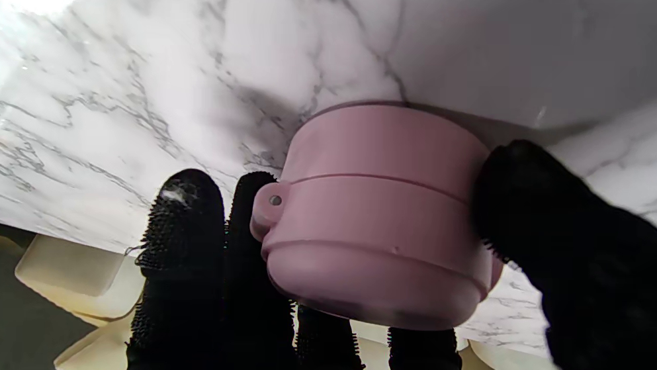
Between the point at <43, 192> and the pink thermos lid at <380, 218>, the lens is nearest to the pink thermos lid at <380, 218>.
The camera is separated from the point at <352, 291> by 8 centimeters.
The point at <446, 138> is at a depth of 8 centimeters.
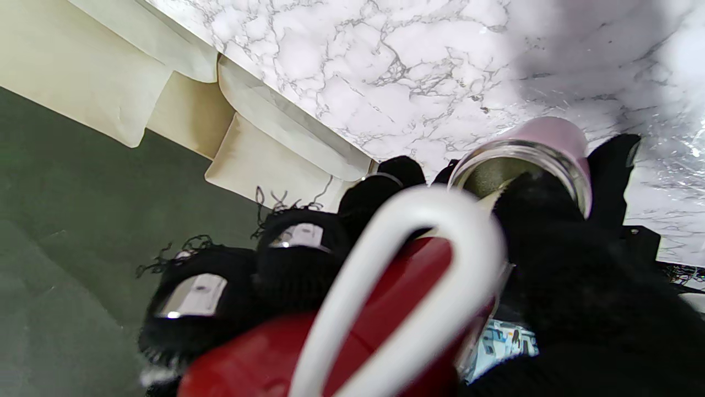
Between the point at <286, 293> and the point at <41, 364>, the lens is nearest to the point at <286, 293>.
The camera is separated from the point at <621, 132> by 32 centimeters.
The point at <129, 152> is at a depth of 49 centimeters.
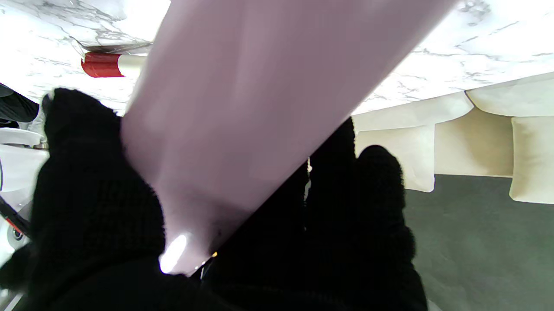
Between the red-tipped handle at <101, 65> and the point at <327, 95>, the lens is nearest to the point at <327, 95>.
The camera is separated from the point at <462, 146> by 48 centimeters.
The point at <498, 68> is at a depth of 28 centimeters.
